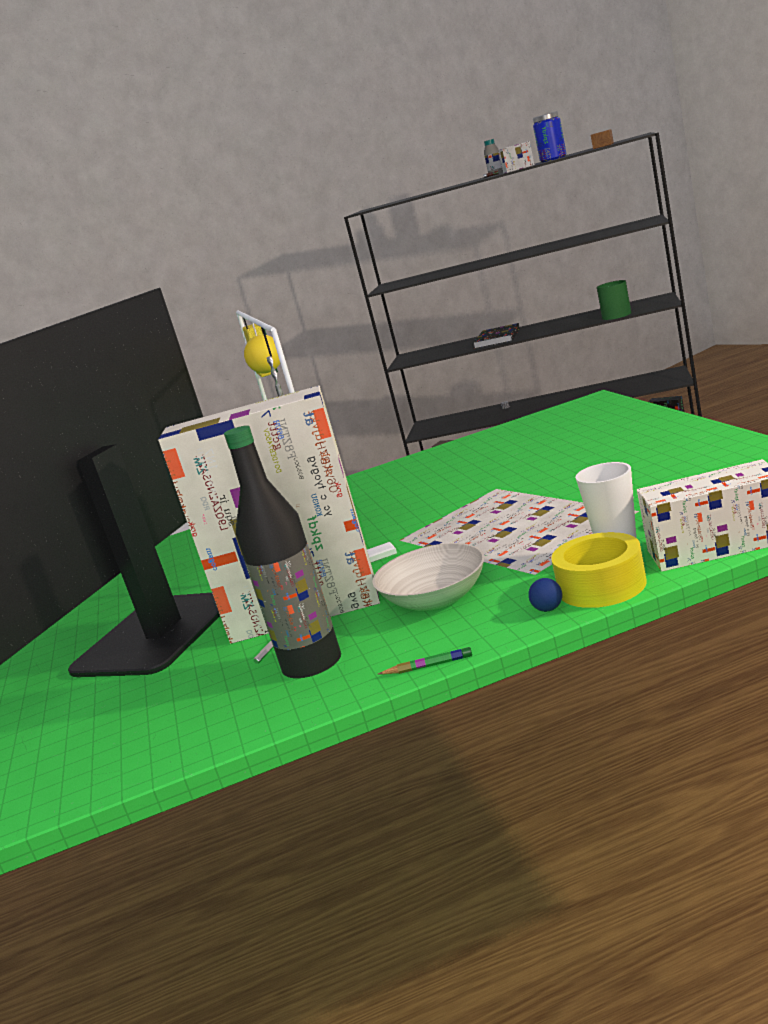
From where the picture was taken, the ball @ (x=260, y=354) is about 1.5 m away.
The camera is separated from the box @ (x=299, y=478) by 1.2 m.
As far as I can tell, the pencil @ (x=429, y=661) is 1.1 m from the camera.
The distance between the camera and the bowl @ (x=430, y=576) comes out to 1.3 m.
Measured point to point, the pencil @ (x=429, y=661) and point (x=425, y=148) are 3.2 m apart.
As far as I can tell, point (x=137, y=471) is 1.3 m from the camera.
In the depth comparison of point (x=140, y=285) and point (x=425, y=148), the closer one is point (x=140, y=285).
The bowl @ (x=430, y=576) and point (x=353, y=458) sit about 2.6 m from each other.
